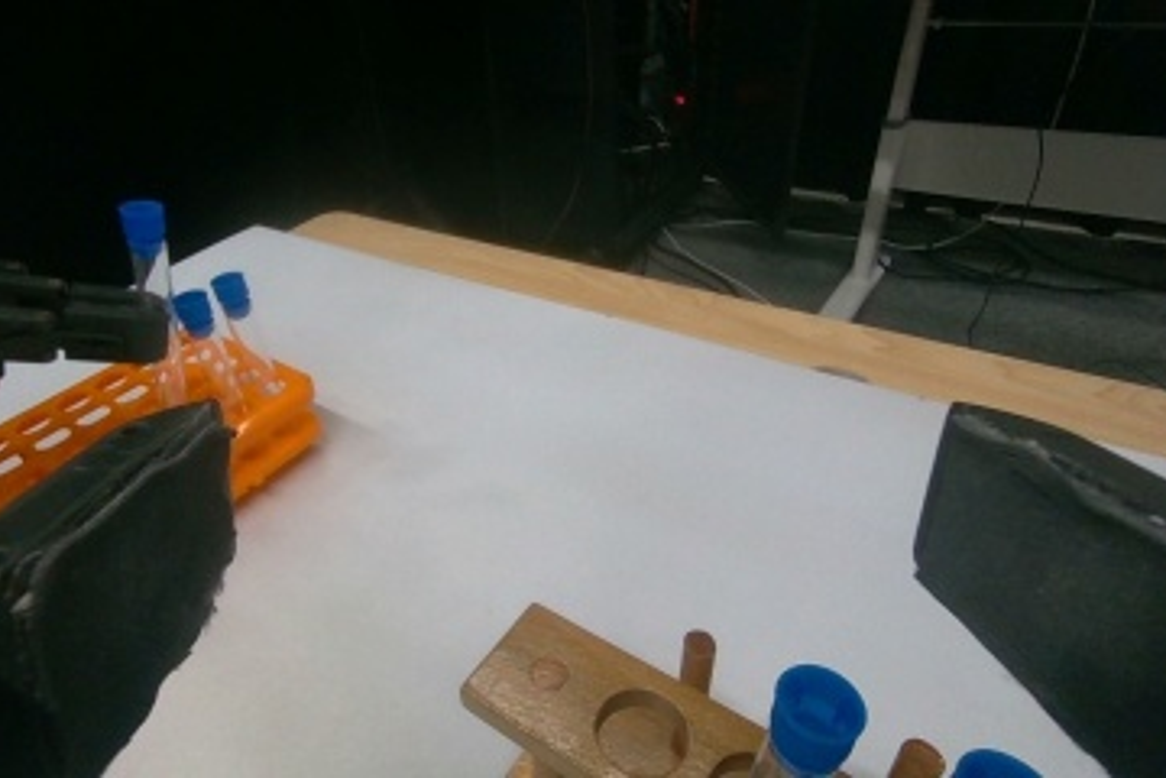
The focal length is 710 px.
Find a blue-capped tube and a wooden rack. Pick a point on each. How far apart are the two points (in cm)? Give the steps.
Blue-capped tube: at (808, 724), depth ≈ 13.3 cm
Wooden rack: at (578, 688), depth ≈ 18.4 cm
Difference in the image plane ≈ 4.1 cm
Depth difference = 18.4 − 13.3 = 5.1 cm
Total distance = √(difference in the image plane² + depth difference²) = √(4.1² + 5.1²) = 6.5 cm
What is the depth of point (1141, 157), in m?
1.281
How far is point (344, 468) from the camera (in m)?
0.396
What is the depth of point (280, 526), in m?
0.363
